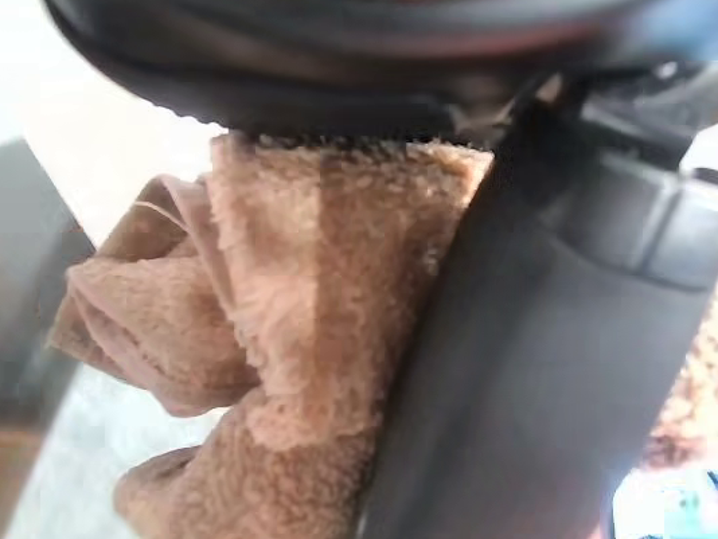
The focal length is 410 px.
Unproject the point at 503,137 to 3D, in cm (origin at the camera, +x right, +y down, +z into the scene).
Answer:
(2.5, -2.3, 6.9)

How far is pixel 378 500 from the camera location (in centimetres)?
8.6

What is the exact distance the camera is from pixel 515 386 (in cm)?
6.9

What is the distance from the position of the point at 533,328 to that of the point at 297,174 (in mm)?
50

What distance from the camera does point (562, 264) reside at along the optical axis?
0.062 m

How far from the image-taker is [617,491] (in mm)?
70

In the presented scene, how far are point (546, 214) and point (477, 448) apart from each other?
1.75 inches

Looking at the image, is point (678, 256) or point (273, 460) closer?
point (678, 256)

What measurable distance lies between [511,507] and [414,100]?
76mm

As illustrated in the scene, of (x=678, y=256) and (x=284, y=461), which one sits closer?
(x=678, y=256)

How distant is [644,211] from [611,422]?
0.036 m

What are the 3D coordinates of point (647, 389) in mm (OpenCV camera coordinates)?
(48, 20, 63)

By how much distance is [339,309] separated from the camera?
0.267ft

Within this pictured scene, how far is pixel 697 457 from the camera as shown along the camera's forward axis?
0.076 m

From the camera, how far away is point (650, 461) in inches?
3.11

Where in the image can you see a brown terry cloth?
(292, 377)

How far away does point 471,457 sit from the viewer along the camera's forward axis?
0.245 ft
